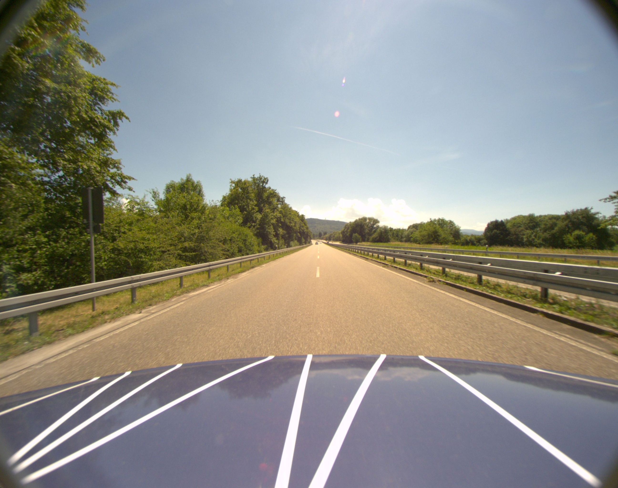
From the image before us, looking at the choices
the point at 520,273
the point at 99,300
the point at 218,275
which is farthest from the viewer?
the point at 218,275

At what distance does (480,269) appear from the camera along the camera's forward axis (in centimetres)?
642

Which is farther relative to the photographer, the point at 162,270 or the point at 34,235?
the point at 162,270

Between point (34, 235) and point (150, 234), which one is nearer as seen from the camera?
point (34, 235)

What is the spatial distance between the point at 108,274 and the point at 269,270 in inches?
302

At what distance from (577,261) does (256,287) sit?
24973 millimetres

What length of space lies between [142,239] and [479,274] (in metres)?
11.7

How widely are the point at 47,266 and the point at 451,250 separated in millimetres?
41085

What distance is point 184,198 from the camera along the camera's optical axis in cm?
1670

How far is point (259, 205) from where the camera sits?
1367 inches

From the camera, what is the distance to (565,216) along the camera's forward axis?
59.0m

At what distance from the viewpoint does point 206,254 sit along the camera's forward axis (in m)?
13.2

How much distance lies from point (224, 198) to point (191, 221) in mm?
24325

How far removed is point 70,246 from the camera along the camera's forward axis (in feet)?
22.5

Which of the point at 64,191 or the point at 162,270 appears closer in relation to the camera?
the point at 64,191

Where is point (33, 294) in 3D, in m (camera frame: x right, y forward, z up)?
(-7.02, 5.50, -1.23)

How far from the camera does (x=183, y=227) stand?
13.0 meters

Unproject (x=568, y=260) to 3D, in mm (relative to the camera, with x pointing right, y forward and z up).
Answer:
(21372, 17973, -1152)

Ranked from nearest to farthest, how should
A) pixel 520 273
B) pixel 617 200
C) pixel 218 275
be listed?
1. pixel 520 273
2. pixel 218 275
3. pixel 617 200

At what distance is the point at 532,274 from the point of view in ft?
18.1

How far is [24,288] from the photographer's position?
528cm

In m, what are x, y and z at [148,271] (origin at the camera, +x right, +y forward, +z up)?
(-6.47, 8.69, -1.02)

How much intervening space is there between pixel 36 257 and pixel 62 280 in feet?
2.70
